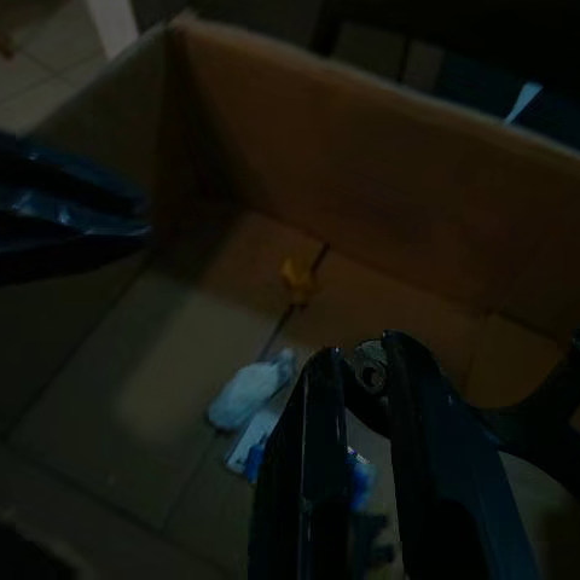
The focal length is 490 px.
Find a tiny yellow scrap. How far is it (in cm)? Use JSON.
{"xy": [299, 278], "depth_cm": 37.5}
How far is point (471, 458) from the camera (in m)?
0.072
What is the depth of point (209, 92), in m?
0.332
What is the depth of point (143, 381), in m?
0.345
